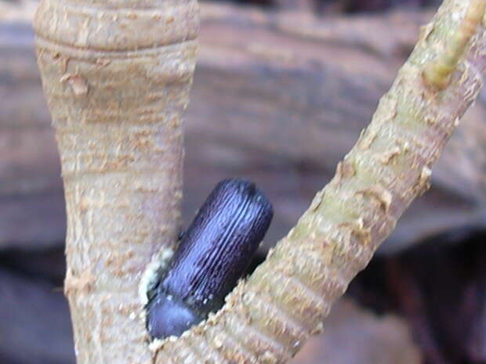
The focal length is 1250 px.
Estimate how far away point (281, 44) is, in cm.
14.0
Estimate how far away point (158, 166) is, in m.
0.100
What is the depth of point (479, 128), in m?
0.134
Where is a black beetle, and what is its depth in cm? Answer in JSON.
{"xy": [209, 257], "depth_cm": 9.8}
